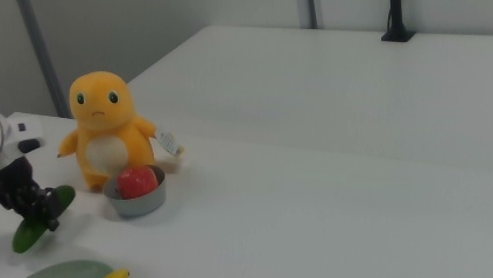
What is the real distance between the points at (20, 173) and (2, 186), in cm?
3.4
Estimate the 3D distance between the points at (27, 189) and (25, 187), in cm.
0.6
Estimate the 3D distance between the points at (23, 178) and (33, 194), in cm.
3.5
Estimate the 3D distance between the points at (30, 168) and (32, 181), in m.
0.022
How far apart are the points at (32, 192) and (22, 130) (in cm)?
11.3
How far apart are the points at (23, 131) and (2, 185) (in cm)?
9.9
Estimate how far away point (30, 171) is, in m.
1.195
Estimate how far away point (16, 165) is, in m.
1.158
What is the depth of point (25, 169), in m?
1.178
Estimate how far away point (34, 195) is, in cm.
120.1
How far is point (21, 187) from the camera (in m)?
1.180
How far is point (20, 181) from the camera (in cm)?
117.3
